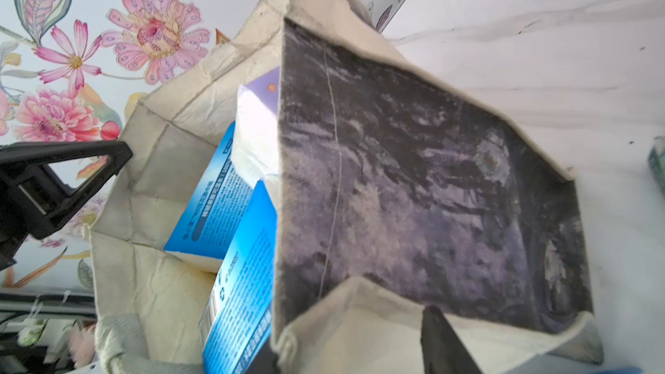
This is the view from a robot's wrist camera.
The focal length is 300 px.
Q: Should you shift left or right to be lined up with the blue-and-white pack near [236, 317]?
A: left
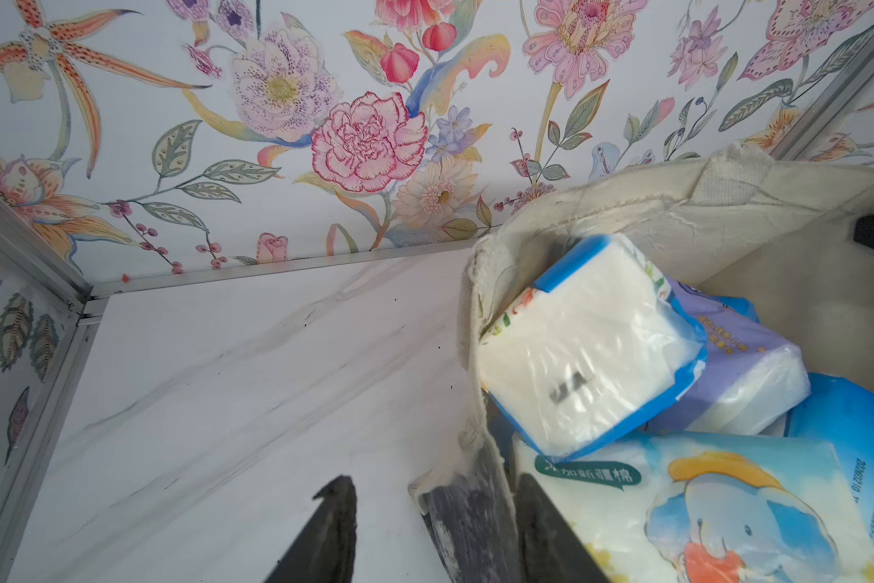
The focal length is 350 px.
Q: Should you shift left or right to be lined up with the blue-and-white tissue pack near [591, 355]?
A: right
